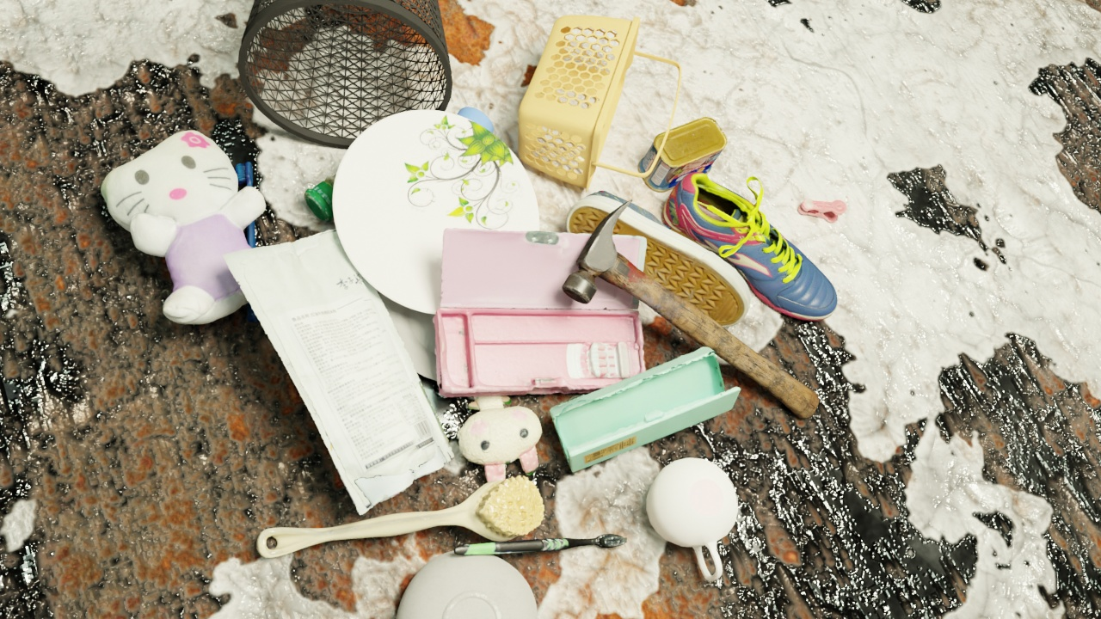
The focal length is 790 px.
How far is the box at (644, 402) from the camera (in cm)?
80.6
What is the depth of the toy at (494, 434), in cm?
81.3
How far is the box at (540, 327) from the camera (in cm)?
84.2
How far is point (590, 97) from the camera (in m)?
0.871
